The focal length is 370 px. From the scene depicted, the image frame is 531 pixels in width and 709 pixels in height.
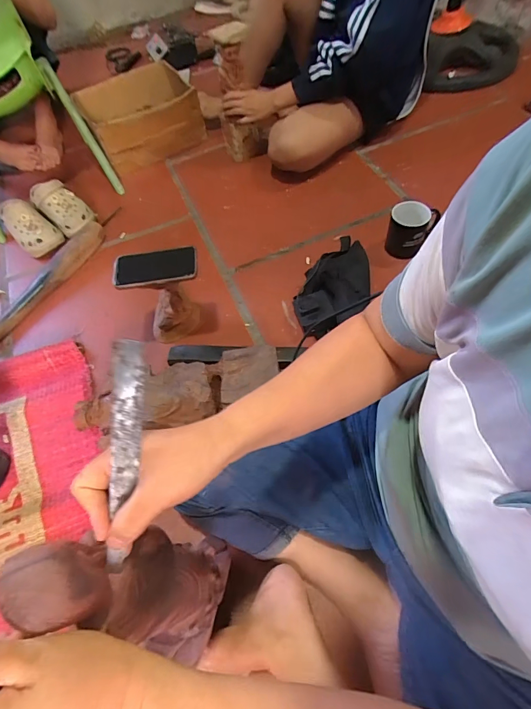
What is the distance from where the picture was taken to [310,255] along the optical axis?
879 millimetres

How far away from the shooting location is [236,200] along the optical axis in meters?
0.984

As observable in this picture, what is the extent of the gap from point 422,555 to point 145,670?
255mm

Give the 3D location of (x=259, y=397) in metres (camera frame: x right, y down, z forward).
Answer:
(-0.005, 0.036, 0.315)

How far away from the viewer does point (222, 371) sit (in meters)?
0.658

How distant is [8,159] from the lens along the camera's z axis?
1118mm

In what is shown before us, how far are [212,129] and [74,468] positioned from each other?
3.335 feet

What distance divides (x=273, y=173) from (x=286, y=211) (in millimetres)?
121

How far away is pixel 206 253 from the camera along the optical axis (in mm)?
906

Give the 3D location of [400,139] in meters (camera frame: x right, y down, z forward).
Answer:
(0.383, -0.607, 1.054)

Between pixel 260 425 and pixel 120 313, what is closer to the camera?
pixel 260 425

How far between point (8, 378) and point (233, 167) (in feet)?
2.540

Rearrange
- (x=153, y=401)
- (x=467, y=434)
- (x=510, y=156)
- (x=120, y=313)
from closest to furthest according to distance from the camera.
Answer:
(x=510, y=156) → (x=467, y=434) → (x=153, y=401) → (x=120, y=313)

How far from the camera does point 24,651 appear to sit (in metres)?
0.213

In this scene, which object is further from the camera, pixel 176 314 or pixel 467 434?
pixel 176 314

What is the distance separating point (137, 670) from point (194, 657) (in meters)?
0.313

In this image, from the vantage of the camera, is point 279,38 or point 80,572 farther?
point 279,38

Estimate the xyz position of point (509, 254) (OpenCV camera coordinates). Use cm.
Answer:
(12.7, -5.2, 19.4)

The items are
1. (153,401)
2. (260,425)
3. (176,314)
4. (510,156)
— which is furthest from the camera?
(176,314)

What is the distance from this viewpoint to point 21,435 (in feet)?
2.344

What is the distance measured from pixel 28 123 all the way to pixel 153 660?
1.413 m

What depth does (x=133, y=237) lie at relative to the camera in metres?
0.951

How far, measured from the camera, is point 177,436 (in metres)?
0.281
